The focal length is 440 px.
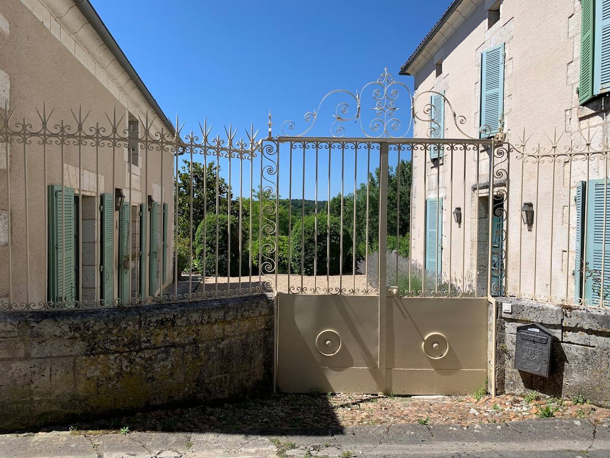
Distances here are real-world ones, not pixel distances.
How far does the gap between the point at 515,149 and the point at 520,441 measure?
94.3 inches

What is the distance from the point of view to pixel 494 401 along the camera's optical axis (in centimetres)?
389

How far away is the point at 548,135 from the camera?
5660 millimetres

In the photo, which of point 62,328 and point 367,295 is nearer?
point 62,328

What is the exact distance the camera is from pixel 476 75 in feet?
24.8

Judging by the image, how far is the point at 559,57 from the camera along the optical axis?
18.2 feet

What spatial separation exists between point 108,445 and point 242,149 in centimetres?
246

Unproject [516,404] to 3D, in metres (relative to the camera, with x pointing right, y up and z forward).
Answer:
(1.82, -1.51, 3.79)

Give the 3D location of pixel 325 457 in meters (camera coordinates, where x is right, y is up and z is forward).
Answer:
(0.14, -1.52, 2.92)

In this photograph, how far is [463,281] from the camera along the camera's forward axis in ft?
13.1

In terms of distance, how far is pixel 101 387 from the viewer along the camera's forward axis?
3363mm

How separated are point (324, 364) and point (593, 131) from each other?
394 cm

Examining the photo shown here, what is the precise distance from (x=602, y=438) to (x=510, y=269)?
11.9 feet

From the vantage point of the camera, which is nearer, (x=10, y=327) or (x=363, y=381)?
(x=10, y=327)

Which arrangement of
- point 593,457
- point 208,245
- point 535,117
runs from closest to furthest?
1. point 593,457
2. point 535,117
3. point 208,245

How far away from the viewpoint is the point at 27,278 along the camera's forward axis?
11.1ft

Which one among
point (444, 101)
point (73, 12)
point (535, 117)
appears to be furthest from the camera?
point (444, 101)

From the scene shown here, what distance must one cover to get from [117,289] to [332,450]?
178 inches

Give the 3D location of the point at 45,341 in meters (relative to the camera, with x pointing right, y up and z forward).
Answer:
(-1.89, -0.82, 3.21)

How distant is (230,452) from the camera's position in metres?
2.97

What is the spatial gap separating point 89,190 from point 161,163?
1.99 m

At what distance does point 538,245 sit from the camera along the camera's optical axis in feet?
19.4
